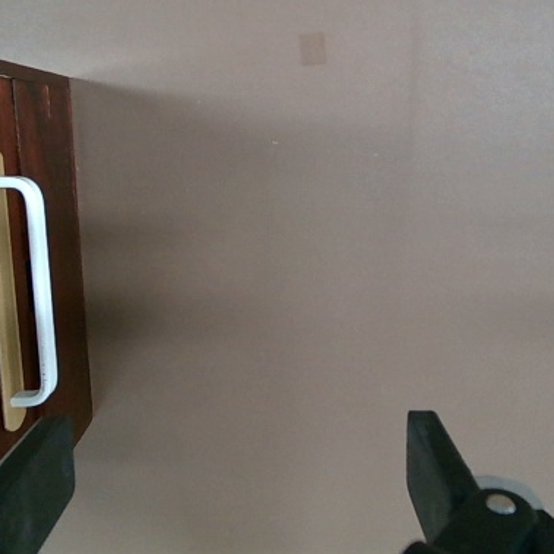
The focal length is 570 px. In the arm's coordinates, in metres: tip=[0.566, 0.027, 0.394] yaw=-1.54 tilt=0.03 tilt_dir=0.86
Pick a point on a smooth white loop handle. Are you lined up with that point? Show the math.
Smooth white loop handle: at (40, 293)
Going straight down, the gripper lands at: (272, 209)
Gap right in the picture ~ -0.179 m
Gap up in the picture ~ -0.048 m
Picture right, in the arm's axes = (cos(yaw), sin(yaw)) = (cos(-1.54), sin(-1.54)) = (0.031, -1.000)
Picture up, in the arm's axes = (-sin(yaw), cos(yaw)) = (1.000, 0.031)
Move = gap right * picture right + gap up * picture up = -0.179 * (0.031, -1.000) + (-0.048) * (1.000, 0.031) = (-0.054, 0.178) m
Goal = tip + move = (0.566, 0.027) + (-0.054, 0.178) = (0.512, 0.205) m
Length of the move = sqrt((-0.054)**2 + 0.178**2) = 0.186 m
Lined up (within 0.02 m)? 0.186 >= 0.02, so no
